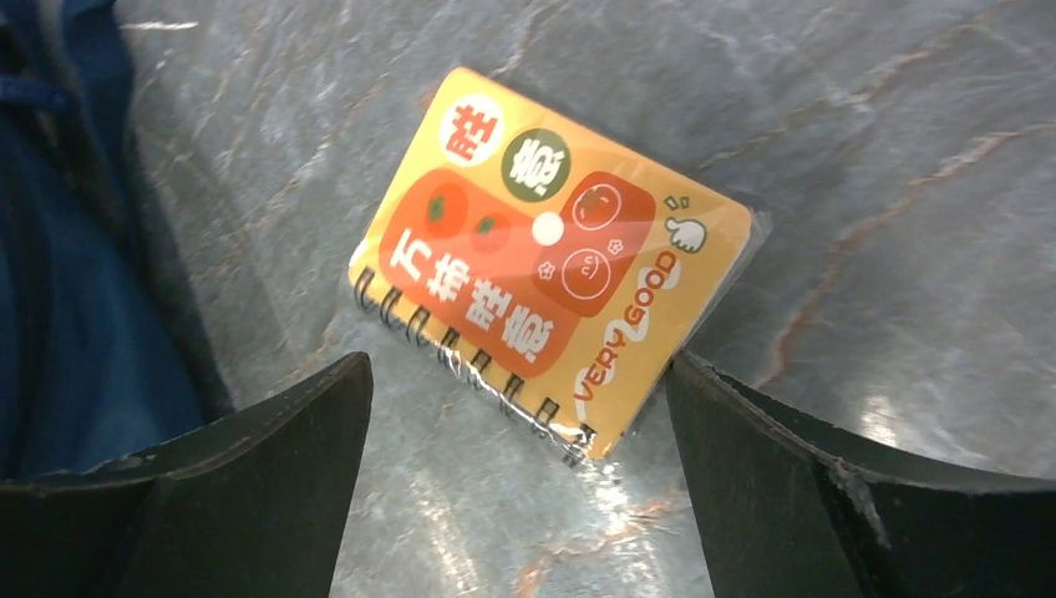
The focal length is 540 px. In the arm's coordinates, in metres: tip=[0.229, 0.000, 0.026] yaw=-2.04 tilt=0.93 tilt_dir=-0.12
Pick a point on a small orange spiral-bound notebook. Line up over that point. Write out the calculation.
Small orange spiral-bound notebook: pixel (548, 262)
Spot straight below the gripper: (532, 357)
Error right in the picture ≈ 0.004 m
Error up in the picture ≈ 0.028 m
Picture right, in the arm's axes = (cos(yaw), sin(yaw)) = (cos(-2.04), sin(-2.04)) = (-0.452, -0.892)
Picture up, in the arm's axes = (-sin(yaw), cos(yaw)) = (0.892, -0.452)
Move = error right × picture right + error up × picture up = 0.004 × (-0.452, -0.892) + 0.028 × (0.892, -0.452) = (0.023, -0.016) m
Target = tip + move = (0.229, 0.000) + (0.023, -0.016) = (0.252, -0.016) m
Length of the move = √(0.023² + (-0.016)²) = 0.028 m
Lined up before the move (within 0.02 m)? 0.028 ≥ 0.02, so no
